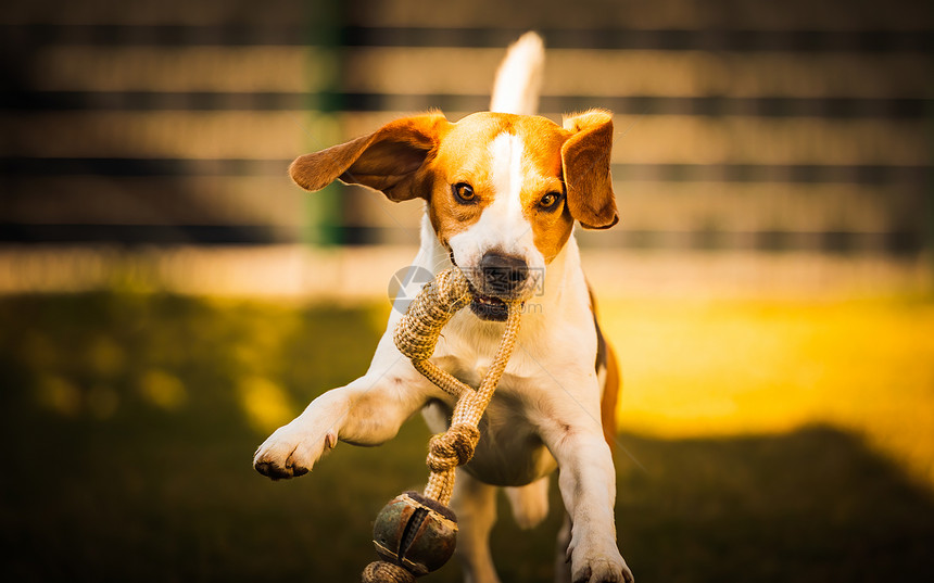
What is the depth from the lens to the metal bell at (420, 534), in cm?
274.6
